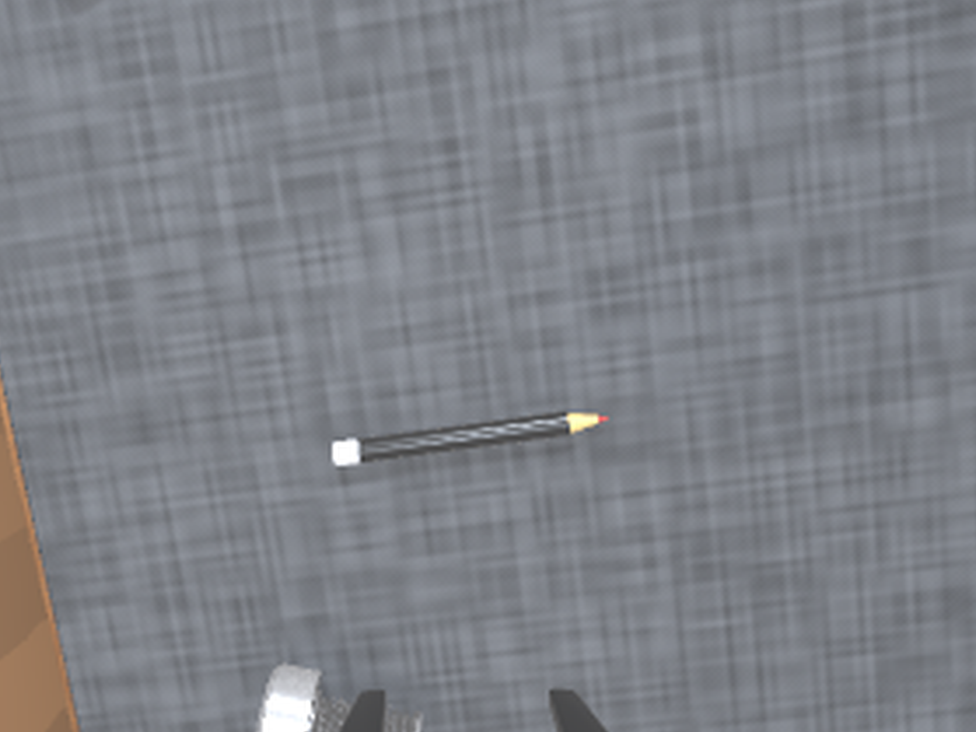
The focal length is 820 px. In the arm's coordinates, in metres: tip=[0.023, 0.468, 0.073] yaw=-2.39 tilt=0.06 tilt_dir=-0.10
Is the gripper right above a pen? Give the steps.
Pen: at (460, 436)
Spot straight below the gripper: (457, 516)
Gap right in the picture ≈ 0.001 m
Gap up in the picture ≈ 0.029 m
Picture right, in the arm's axes = (cos(yaw), sin(yaw)) = (cos(-2.39), sin(-2.39)) = (-0.731, -0.683)
Picture up, in the arm's axes = (-sin(yaw), cos(yaw)) = (0.683, -0.731)
Move = gap right × picture right + gap up × picture up = 0.001 × (-0.731, -0.683) + 0.029 × (0.683, -0.731) = (0.019, -0.022) m
Goal = tip + move = (0.023, 0.468) + (0.019, -0.022) = (0.042, 0.446) m
Distance to move = √(0.019² + (-0.022)²) = 0.029 m
Lined up (within 0.02 m)? 0.029 ≥ 0.02, so no
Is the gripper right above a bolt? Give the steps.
Bolt: at (316, 723)
Spot straight below the gripper: (457, 516)
Gap right in the picture ≈ -0.045 m
Gap up in the picture ≈ -0.062 m
Picture right, in the arm's axes = (cos(yaw), sin(yaw)) = (cos(-2.39), sin(-2.39)) = (-0.731, -0.683)
Picture up, in the arm's axes = (-sin(yaw), cos(yaw)) = (0.683, -0.731)
Move = gap right × picture right + gap up × picture up = -0.045 × (-0.731, -0.683) + (-0.062) × (0.683, -0.731) = (-0.009, 0.076) m
Goal = tip + move = (0.023, 0.468) + (-0.009, 0.076) = (0.014, 0.544) m
Distance to move = √((-0.009)² + 0.076²) = 0.077 m
Lined up (within 0.02 m)? 0.077 ≥ 0.02, so no
